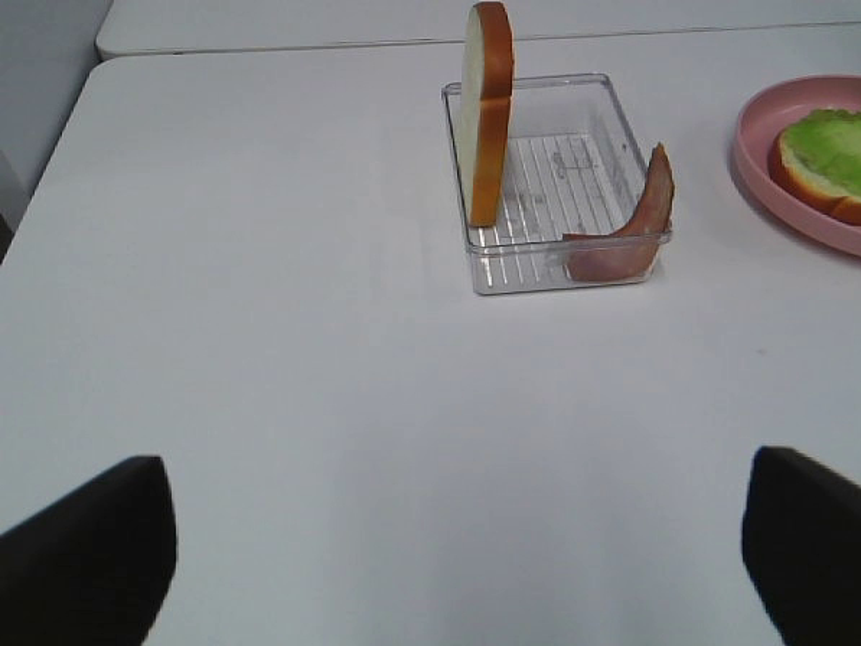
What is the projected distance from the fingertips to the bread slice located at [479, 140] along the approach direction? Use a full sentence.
The axial distance from the jaws to the bread slice located at [479, 140] is 38 centimeters.

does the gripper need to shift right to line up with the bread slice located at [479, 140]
Yes

